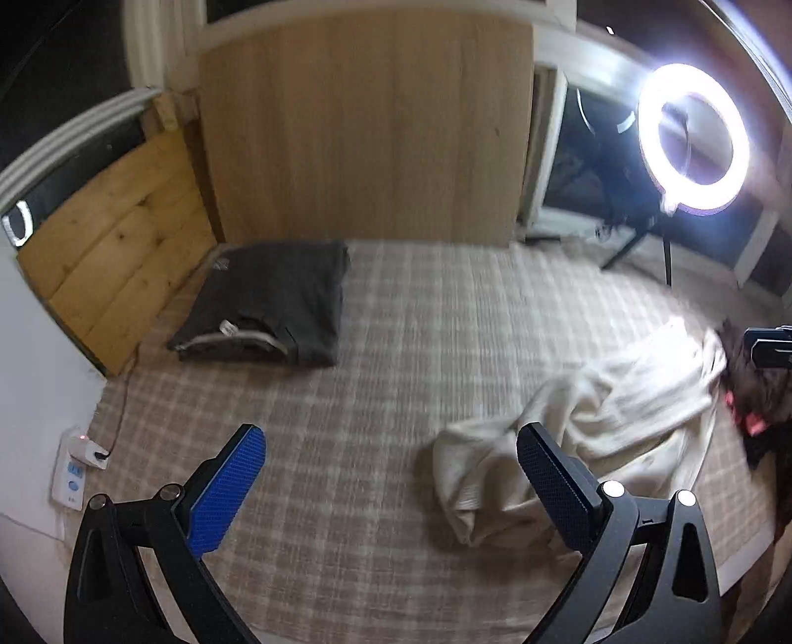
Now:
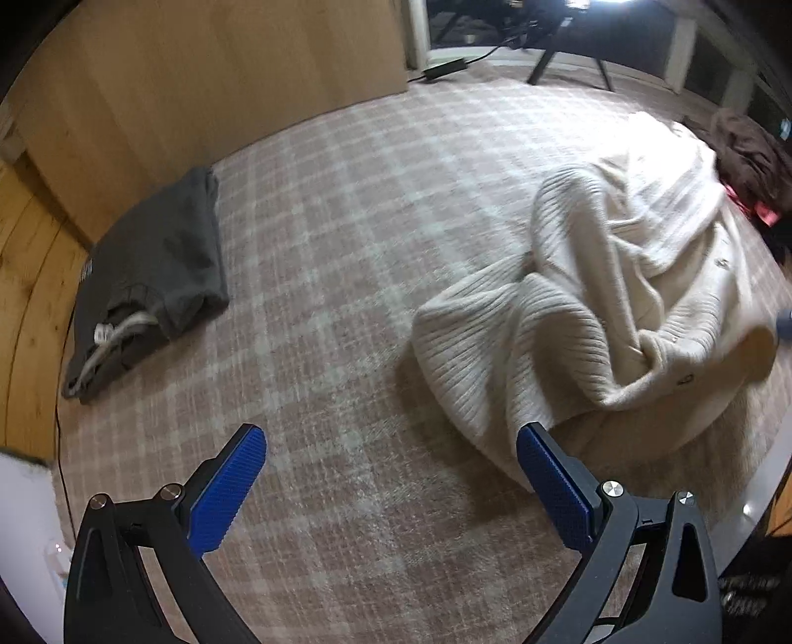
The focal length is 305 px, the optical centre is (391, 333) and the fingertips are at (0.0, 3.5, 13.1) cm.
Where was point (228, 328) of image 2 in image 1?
[330, 381]
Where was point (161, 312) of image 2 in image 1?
[292, 350]
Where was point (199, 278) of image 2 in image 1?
[326, 342]
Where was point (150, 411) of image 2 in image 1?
[248, 399]
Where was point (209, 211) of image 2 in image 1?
[339, 286]
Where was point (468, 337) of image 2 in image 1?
[463, 451]
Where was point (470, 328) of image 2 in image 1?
[466, 447]
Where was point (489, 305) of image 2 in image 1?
[481, 440]
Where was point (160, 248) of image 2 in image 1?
[297, 297]
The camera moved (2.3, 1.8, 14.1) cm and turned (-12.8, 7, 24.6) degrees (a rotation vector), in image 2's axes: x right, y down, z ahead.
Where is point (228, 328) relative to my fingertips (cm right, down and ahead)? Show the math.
In image 1: (330, 381)
Lens distortion: too large to triangulate
Estimated depth ≈ 20.8 cm
Right of the camera ≈ -12.3 cm
Down from the camera ≈ -0.4 cm
From the fingertips = (right, down, depth) - fingertips = (-12.3, -0.4, 20.8) - (0.0, 3.5, 13.1) = (-12.3, -3.9, 7.7) cm
Between the fingers? no
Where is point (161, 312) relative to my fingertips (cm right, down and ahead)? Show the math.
In image 1: (292, 350)
Lens distortion: too large to triangulate
Estimated depth ≈ 19.6 cm
Right of the camera ≈ -18.8 cm
Down from the camera ≈ -1.8 cm
From the fingertips = (right, down, depth) - fingertips = (-18.8, -1.8, 19.6) - (0.0, 3.5, 13.1) = (-18.8, -5.3, 6.5) cm
Between the fingers? no
